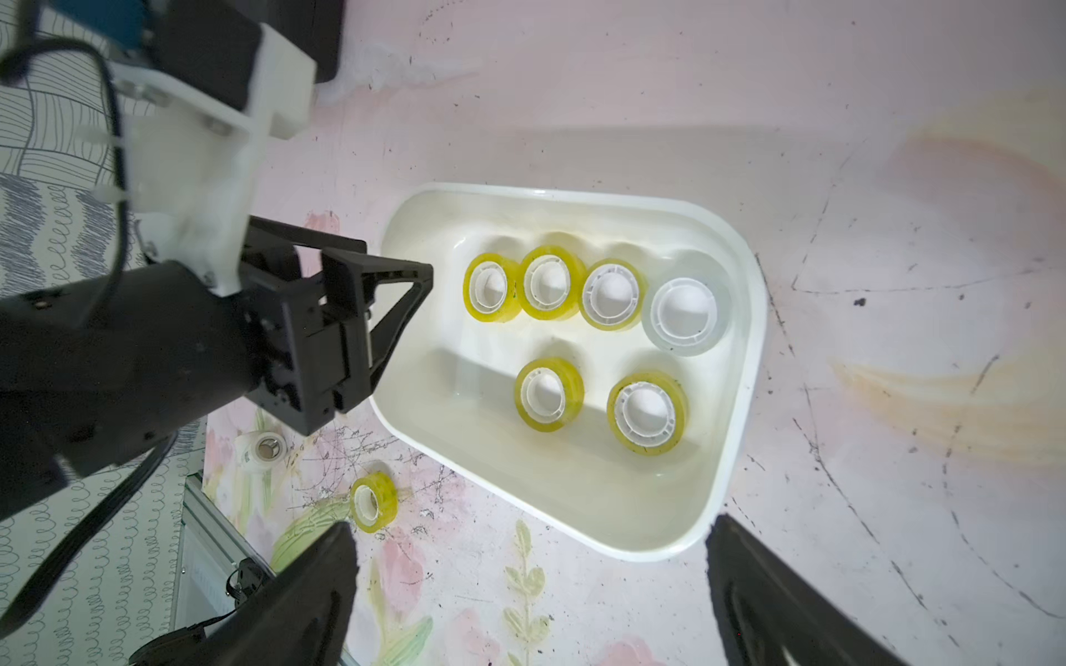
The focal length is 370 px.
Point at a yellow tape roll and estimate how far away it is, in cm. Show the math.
Position in the image: (549, 387)
Edges: (518, 411), (580, 375)
Size in the image = √((580 − 518)² + (411 − 375)²) = 72 px
Physical size ≈ 5.1 cm
Distance = focal length × physical size ÷ size in the image = 370 × 5.1 ÷ 72 = 26.2 cm
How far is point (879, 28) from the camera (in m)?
0.18
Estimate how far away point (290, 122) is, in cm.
14.2
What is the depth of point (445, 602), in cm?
32.8
